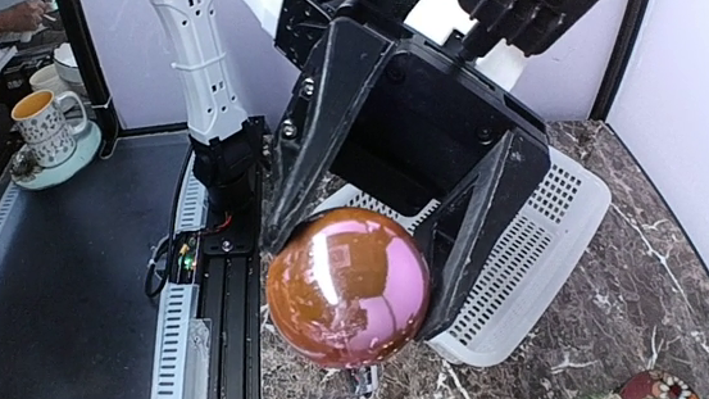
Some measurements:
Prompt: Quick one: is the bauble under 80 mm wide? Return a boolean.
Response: True

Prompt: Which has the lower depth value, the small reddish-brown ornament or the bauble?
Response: The bauble.

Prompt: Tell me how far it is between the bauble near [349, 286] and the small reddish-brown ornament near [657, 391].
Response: 549 mm.

